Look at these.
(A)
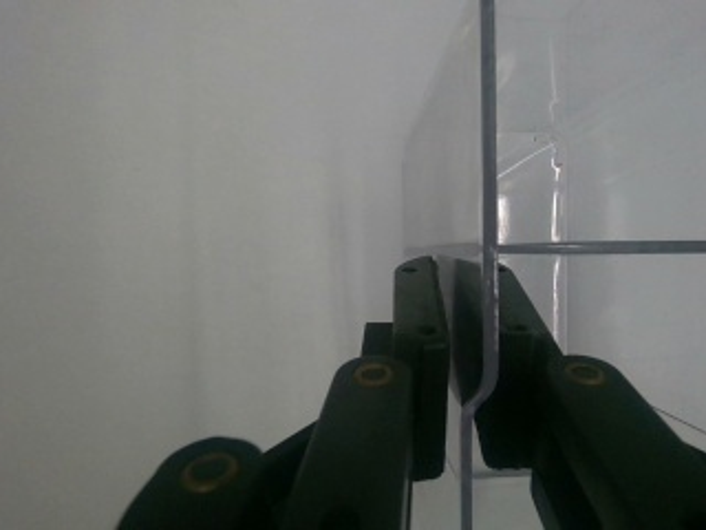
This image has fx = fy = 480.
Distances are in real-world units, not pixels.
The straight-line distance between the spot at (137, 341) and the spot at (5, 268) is 5.3 cm.
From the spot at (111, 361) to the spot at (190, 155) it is 8.5 cm.
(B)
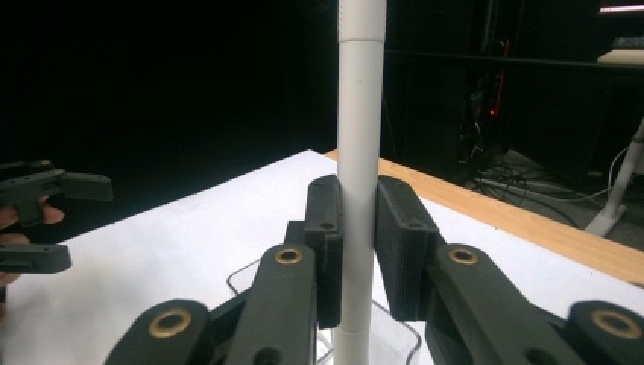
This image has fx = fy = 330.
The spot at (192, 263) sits 41.3 cm from the camera.
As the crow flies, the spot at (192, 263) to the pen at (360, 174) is 37.7 cm.
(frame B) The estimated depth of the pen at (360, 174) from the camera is 9.6 cm.
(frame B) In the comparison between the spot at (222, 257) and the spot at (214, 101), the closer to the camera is the spot at (222, 257).
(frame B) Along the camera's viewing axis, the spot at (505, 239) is 40.8 cm out.
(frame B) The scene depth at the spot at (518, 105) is 187.7 cm.
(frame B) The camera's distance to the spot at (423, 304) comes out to 7.8 cm.
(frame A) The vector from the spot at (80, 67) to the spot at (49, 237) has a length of 6.8 cm.
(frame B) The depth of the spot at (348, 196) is 9.8 cm.
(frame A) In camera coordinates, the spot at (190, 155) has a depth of 20.1 cm.
